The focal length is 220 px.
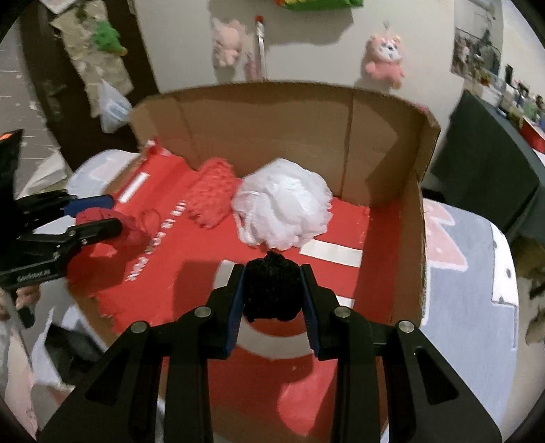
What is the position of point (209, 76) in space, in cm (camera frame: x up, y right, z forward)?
(85.2, -37.4, 102.2)

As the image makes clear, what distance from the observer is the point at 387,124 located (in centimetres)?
15.8

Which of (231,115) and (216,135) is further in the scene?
(216,135)

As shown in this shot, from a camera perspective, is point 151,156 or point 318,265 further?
point 151,156

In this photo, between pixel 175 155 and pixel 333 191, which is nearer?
pixel 333 191

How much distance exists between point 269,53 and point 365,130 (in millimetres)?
976

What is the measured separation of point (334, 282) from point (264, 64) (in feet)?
3.23

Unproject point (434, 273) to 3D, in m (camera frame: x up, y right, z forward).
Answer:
(-0.058, 0.176, 0.180)

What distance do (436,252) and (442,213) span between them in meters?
0.07

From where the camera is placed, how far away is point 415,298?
4.27 inches

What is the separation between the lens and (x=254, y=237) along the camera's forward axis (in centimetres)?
21.2

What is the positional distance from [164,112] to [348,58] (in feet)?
2.96

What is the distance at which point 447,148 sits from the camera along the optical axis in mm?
780

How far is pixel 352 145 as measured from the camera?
0.19 metres

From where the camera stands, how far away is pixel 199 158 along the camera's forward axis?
0.974 ft

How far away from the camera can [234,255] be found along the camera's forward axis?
0.733ft

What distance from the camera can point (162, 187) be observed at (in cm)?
28.3
